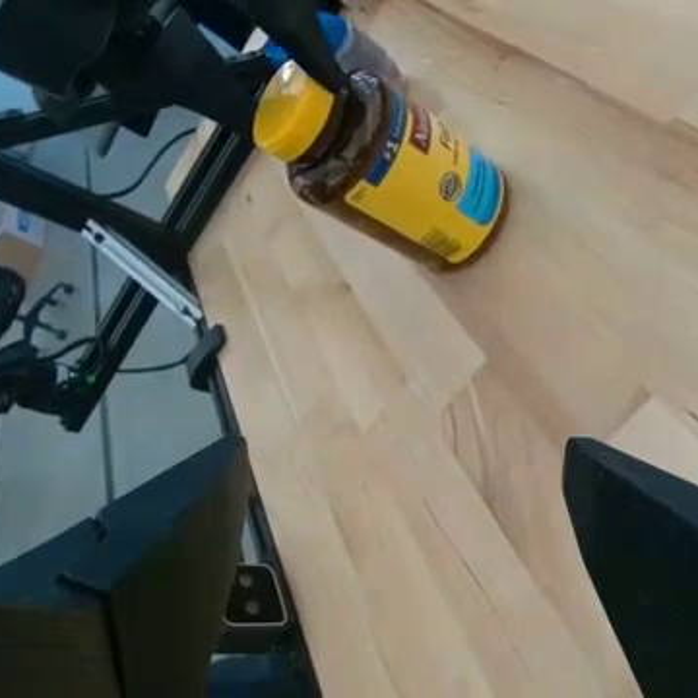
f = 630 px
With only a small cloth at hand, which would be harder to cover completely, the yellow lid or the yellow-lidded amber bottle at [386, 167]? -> the yellow-lidded amber bottle
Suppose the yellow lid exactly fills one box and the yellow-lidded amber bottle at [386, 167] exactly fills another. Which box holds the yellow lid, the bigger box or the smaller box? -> the smaller box
